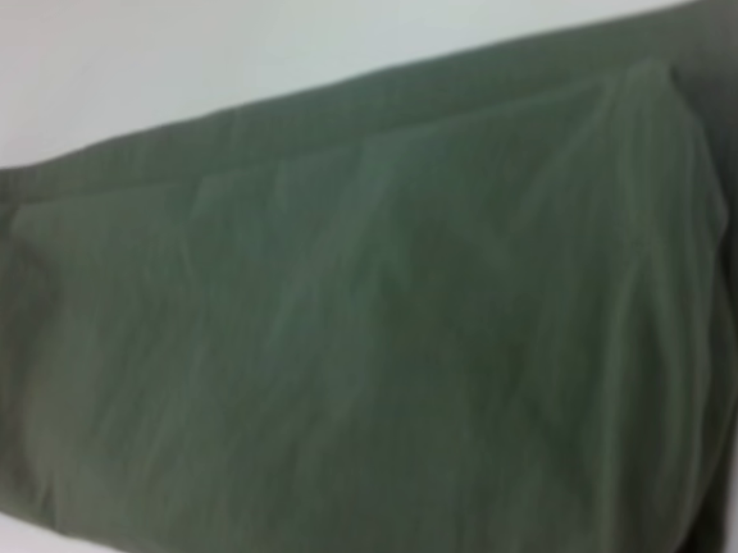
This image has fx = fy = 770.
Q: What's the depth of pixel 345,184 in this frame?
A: around 35.4 centimeters
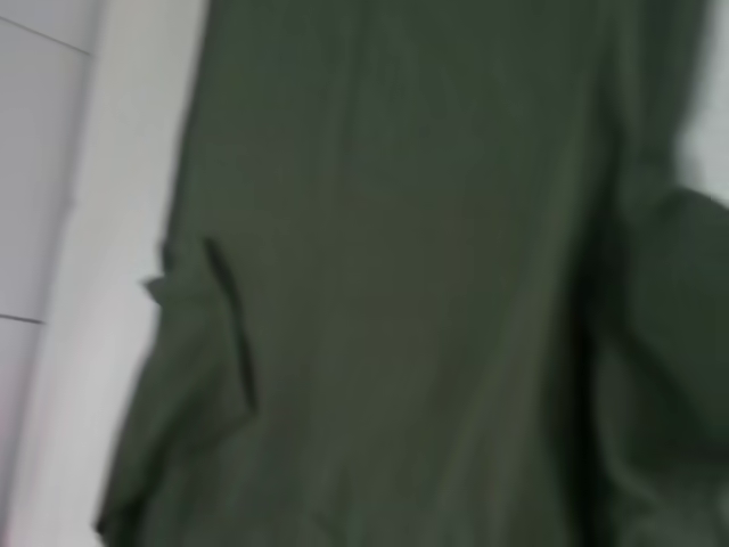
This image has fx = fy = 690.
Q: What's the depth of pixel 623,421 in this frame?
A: around 29.1 centimeters
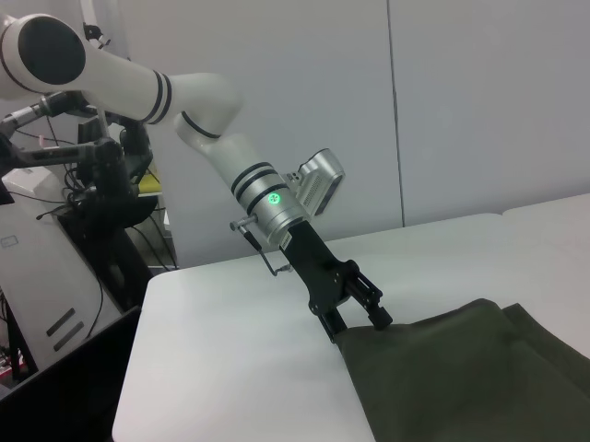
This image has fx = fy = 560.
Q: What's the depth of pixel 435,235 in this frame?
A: around 89.7 centimeters
